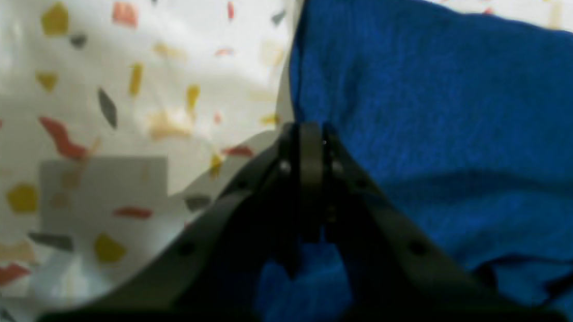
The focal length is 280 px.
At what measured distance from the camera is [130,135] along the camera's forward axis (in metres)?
0.12

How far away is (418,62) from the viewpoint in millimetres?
125

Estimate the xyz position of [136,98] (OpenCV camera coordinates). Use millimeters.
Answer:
(-62, -26, 121)

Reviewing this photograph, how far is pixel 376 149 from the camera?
12.2 cm

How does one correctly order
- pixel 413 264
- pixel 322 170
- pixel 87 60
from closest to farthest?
pixel 413 264 → pixel 322 170 → pixel 87 60

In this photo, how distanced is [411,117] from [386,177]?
0.103 ft

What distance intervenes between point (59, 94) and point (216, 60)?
0.209 ft

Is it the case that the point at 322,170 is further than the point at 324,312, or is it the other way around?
the point at 324,312

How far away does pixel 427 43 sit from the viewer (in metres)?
0.12

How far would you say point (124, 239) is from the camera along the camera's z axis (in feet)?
0.41

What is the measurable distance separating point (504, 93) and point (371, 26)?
0.07 m

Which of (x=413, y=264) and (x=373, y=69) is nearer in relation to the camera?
(x=413, y=264)

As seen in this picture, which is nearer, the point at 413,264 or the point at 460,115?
the point at 413,264

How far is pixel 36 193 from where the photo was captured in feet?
0.39

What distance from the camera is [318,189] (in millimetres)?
95

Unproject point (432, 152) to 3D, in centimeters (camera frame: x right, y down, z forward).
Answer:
(6.7, -0.4, 12.4)

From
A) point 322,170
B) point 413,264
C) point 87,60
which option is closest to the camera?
point 413,264

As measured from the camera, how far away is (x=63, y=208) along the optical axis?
12.1cm

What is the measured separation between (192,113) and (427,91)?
0.353 feet

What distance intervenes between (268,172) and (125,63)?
80 millimetres

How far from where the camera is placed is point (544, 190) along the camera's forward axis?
134 millimetres

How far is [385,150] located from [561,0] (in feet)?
0.40

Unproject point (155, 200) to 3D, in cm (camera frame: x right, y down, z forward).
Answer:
(-5.6, 1.7, 12.5)
